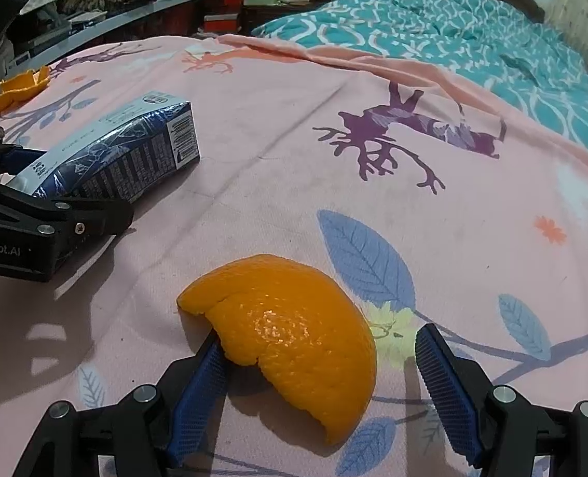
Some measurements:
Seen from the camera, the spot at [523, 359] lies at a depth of 12.0 cm.
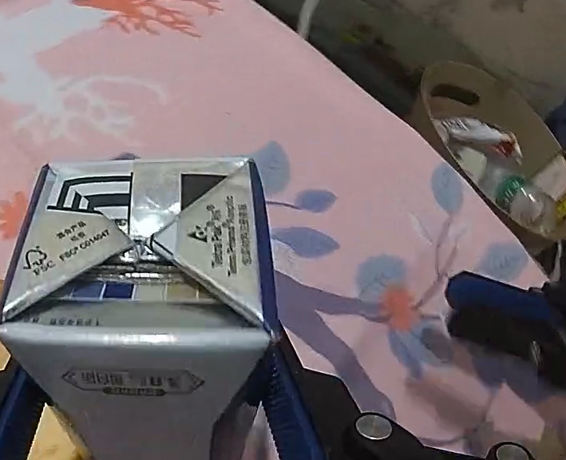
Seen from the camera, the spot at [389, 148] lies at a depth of 34.3 cm.
